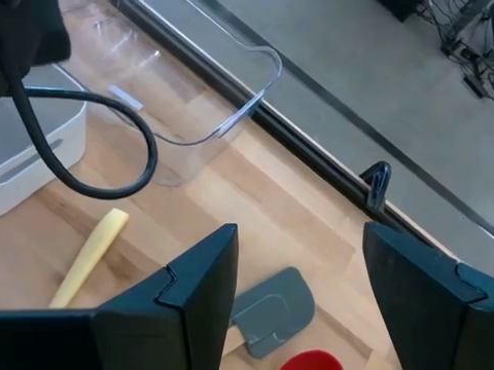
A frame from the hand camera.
> What's the left-right separation from the fingertips to the yellow handle located at 87,256?
7.1 inches left
> How far from the camera would you say the yellow handle located at 87,256 is?
11.7 inches
